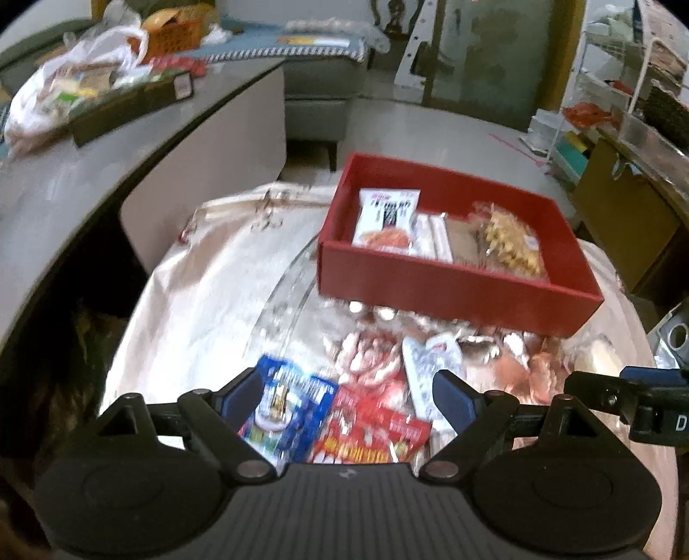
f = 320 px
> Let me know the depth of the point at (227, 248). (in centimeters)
That's 32.9 cm.
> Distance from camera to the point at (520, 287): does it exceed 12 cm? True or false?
True
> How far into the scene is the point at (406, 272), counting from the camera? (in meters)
Estimated at 0.256 m.
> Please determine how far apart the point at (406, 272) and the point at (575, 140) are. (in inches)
47.6 in or so.
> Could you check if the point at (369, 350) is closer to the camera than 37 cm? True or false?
True
